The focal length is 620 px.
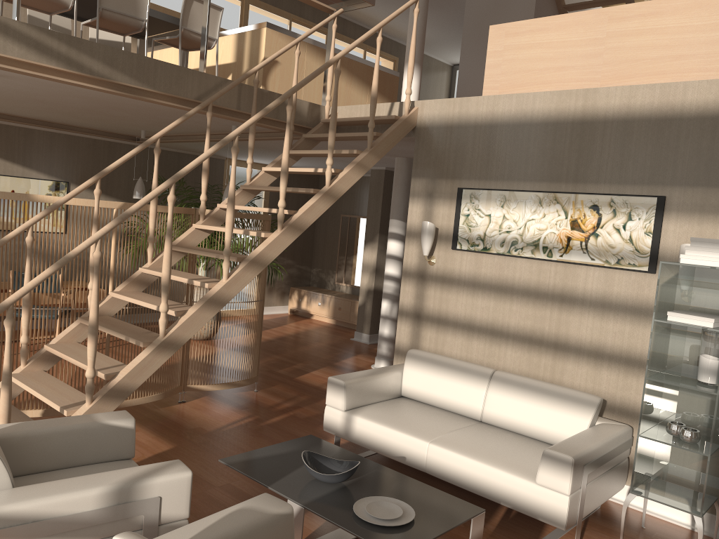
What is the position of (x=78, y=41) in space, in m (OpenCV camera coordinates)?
(-1.86, -1.51, 4.12)

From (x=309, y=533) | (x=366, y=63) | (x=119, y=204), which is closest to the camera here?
(x=309, y=533)

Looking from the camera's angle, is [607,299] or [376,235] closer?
[607,299]

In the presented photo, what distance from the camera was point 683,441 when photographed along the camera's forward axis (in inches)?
132

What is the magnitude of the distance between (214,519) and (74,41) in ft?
11.0

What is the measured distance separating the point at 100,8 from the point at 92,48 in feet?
3.78

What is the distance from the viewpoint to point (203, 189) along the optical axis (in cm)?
483

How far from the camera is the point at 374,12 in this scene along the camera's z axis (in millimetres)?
10327

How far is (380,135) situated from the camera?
4965 mm

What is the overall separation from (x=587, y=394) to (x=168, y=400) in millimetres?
3376

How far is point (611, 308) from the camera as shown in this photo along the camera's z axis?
412 cm

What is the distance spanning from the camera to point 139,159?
823 centimetres

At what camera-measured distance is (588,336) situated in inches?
166

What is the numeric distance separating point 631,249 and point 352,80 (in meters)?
4.49

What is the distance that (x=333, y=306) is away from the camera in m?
9.68

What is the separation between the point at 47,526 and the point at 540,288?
3369mm

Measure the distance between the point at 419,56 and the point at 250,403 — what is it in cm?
410

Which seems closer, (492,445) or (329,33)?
(492,445)

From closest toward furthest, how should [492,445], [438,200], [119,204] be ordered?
[492,445], [119,204], [438,200]

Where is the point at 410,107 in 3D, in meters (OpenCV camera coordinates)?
(0.43, -1.36, 5.23)

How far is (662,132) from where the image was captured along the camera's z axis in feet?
12.8

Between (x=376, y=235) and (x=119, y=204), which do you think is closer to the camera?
(x=119, y=204)

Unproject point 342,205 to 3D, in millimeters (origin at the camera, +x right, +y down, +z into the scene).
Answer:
(-285, -1055, 10333)
